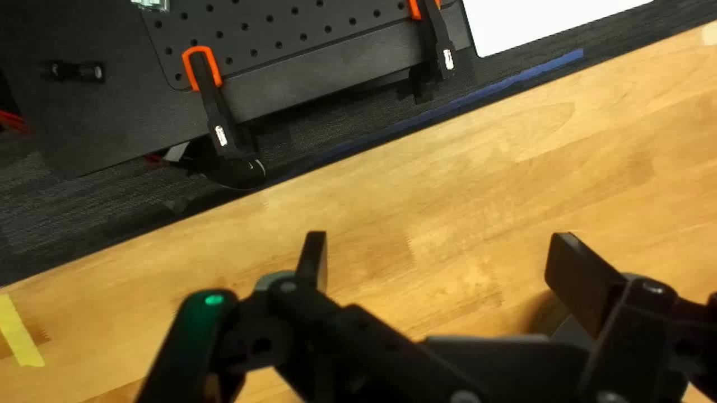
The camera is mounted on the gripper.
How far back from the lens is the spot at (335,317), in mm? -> 94 mm
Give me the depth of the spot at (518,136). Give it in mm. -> 458 mm
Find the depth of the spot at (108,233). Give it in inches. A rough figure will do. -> 52 in
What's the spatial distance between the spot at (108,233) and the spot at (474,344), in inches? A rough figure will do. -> 58 in
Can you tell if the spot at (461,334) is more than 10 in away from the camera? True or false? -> True
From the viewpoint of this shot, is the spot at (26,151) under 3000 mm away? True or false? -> True
